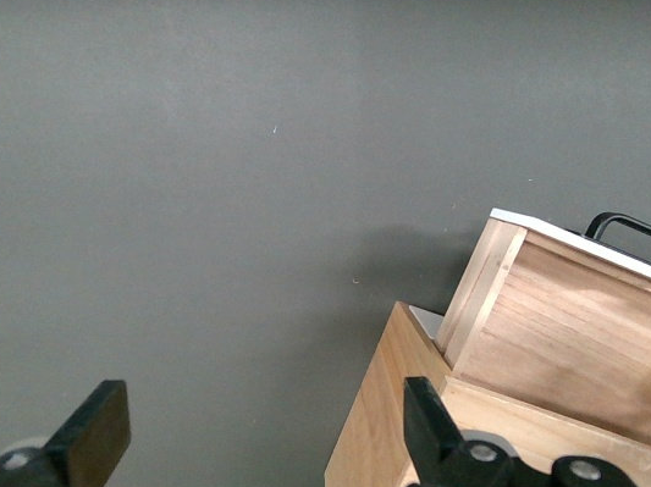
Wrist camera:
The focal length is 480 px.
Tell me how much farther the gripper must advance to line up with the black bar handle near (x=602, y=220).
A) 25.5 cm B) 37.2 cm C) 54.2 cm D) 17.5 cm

A) 25.5 cm

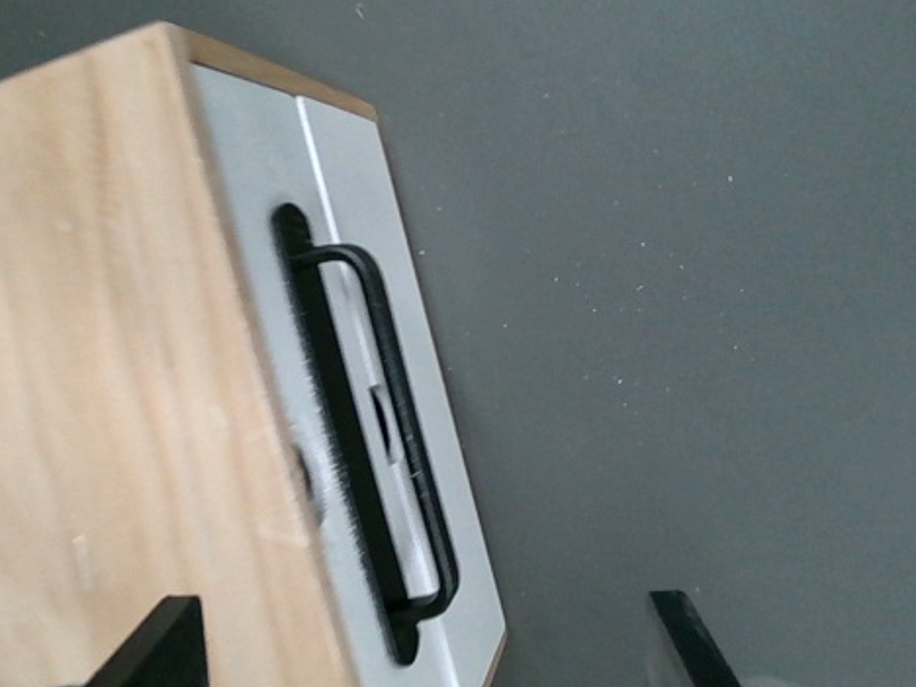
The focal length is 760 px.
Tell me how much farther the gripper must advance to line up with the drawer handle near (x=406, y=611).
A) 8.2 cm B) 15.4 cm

B) 15.4 cm

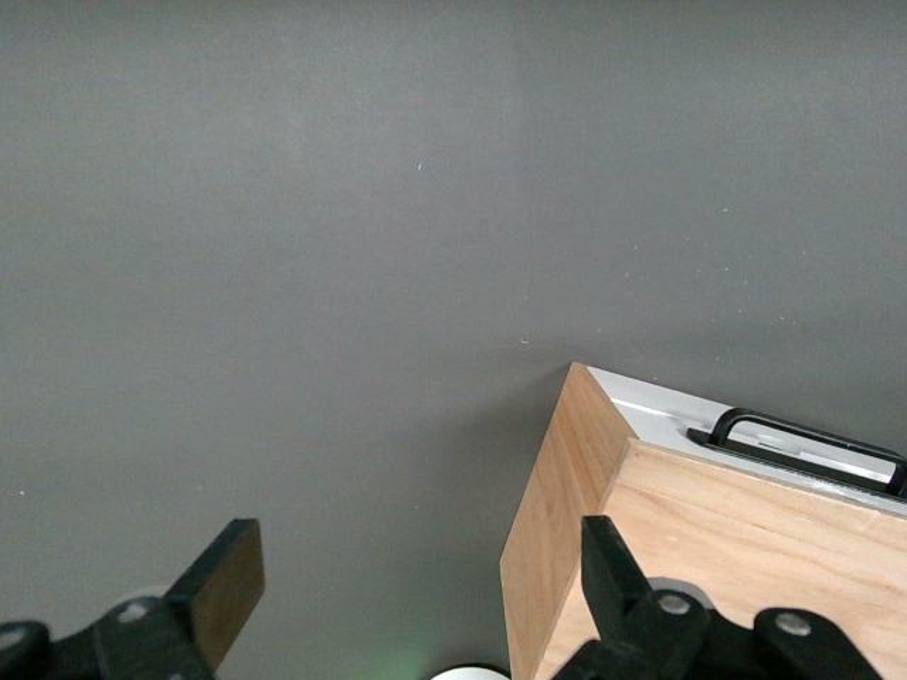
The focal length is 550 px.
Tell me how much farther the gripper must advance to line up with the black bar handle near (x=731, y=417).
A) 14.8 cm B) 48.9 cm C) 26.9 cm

C) 26.9 cm

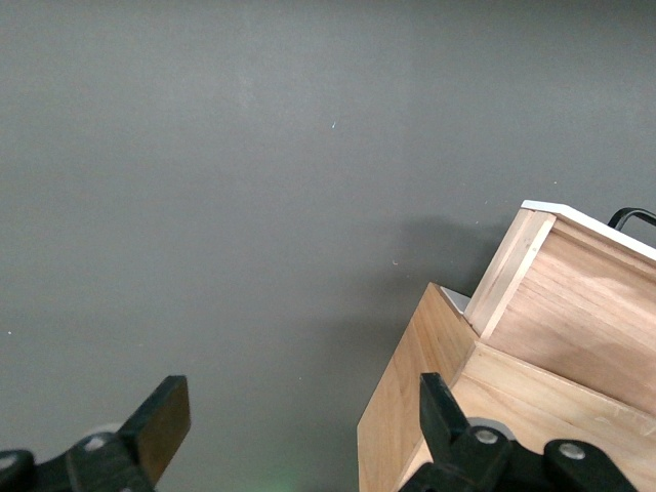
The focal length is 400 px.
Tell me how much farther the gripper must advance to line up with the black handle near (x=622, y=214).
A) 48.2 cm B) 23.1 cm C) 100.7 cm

B) 23.1 cm

